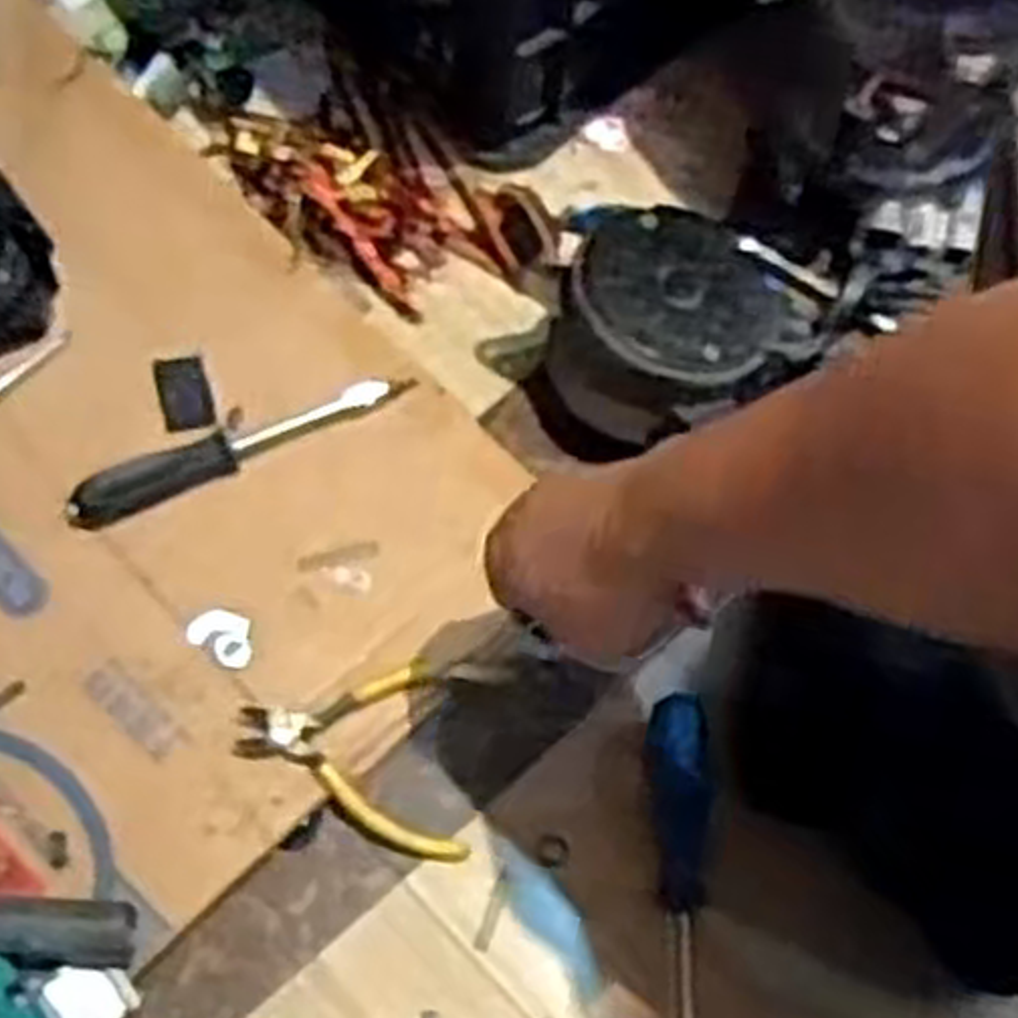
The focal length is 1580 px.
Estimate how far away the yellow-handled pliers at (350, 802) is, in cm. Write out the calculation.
Opposite edges: (239, 710), (468, 855)
True size across the line of sight ≈ 12.4 cm
Size in the image = √((468 - 239)² + (855 - 710)²) = 271 px
Distance = focal length × true size / size in the image = 1580 × 12.4 / 271 = 72.3 cm
